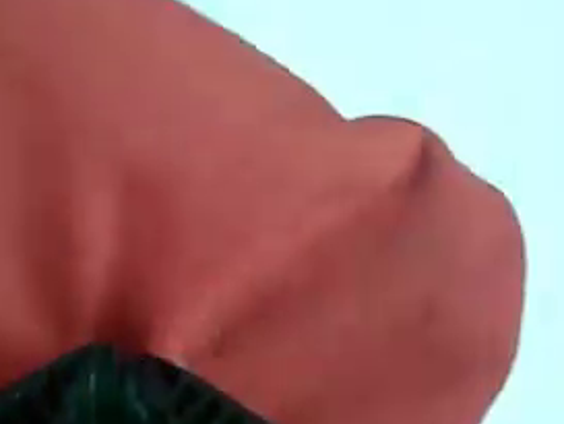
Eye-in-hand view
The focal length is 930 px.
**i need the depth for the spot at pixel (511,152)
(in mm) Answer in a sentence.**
From where the picture was taken, the spot at pixel (511,152) is about 234 mm away.

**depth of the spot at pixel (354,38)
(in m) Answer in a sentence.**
The camera sees the spot at pixel (354,38) at a depth of 0.214 m.

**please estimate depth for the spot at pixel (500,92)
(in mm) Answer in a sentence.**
The camera is separated from the spot at pixel (500,92) by 233 mm.

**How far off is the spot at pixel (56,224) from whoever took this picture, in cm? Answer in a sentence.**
Along the camera's viewing axis, the spot at pixel (56,224) is 14.6 cm out.

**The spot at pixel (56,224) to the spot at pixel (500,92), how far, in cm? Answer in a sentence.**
The real-world distance between the spot at pixel (56,224) and the spot at pixel (500,92) is approximately 12.7 cm.

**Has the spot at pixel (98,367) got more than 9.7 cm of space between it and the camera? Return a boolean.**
true

